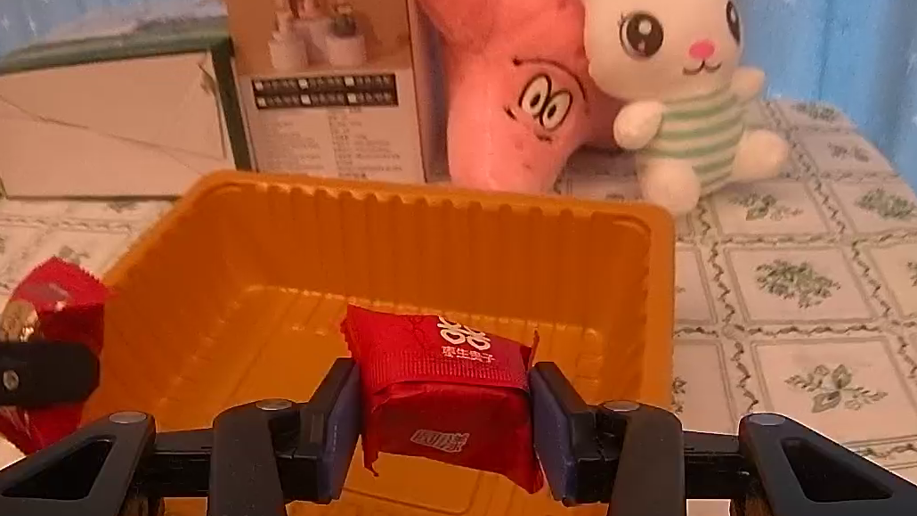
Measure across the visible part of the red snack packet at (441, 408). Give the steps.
Actual span ≈ 3.0 cm
Opposite edges: (434, 459), (453, 322)
Span in the image = √((453 - 434)² + (459 - 322)²) = 138 px
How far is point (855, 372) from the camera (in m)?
0.295
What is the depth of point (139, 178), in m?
0.503
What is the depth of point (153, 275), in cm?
33.2
